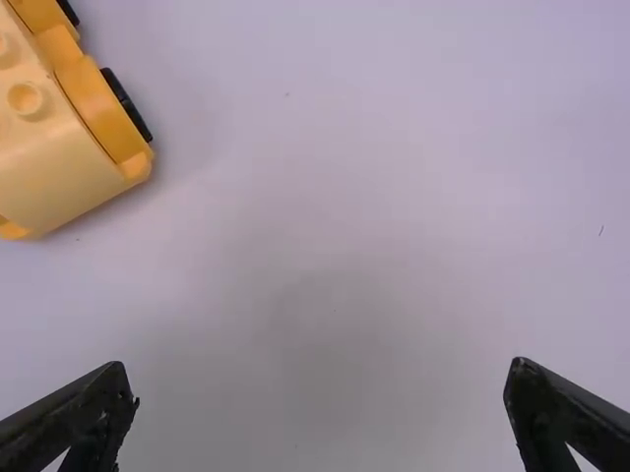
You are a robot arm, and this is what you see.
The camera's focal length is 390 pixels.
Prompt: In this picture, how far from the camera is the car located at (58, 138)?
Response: 0.107 metres

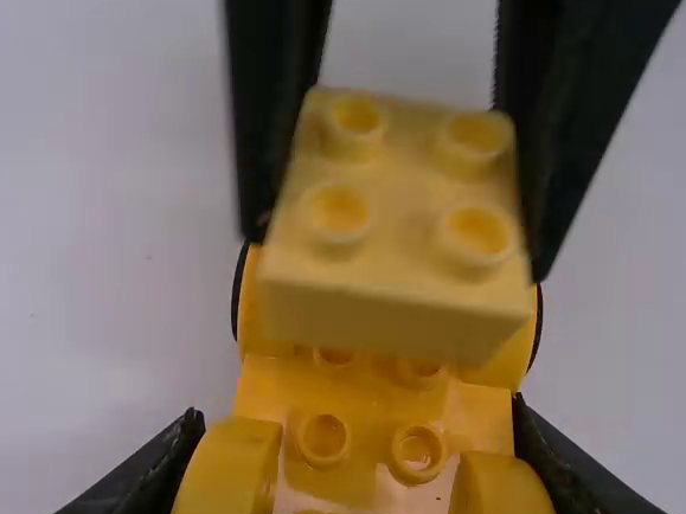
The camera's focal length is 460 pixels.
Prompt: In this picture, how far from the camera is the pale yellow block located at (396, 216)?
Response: 0.063 metres

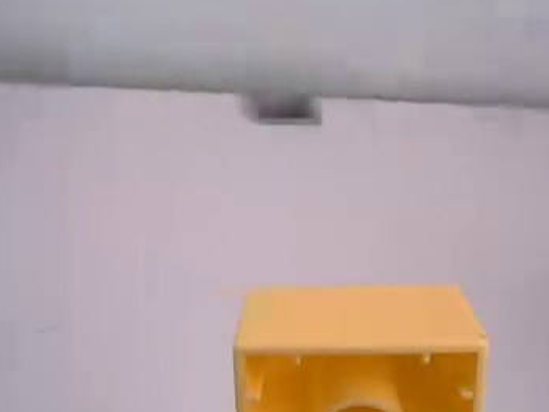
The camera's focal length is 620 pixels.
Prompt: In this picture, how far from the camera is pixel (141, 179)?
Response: 0.419 metres

